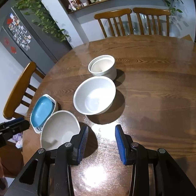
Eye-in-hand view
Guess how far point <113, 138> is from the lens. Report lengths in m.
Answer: 0.203 metres, roughly.
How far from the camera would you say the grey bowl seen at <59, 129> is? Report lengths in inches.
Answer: About 9.9 inches.
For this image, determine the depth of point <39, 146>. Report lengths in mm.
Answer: Roughly 267 millimetres.
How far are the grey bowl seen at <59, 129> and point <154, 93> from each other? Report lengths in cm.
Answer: That's roughly 29.4 centimetres.
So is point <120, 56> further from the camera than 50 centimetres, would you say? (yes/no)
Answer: no
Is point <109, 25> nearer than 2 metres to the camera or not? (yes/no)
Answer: yes
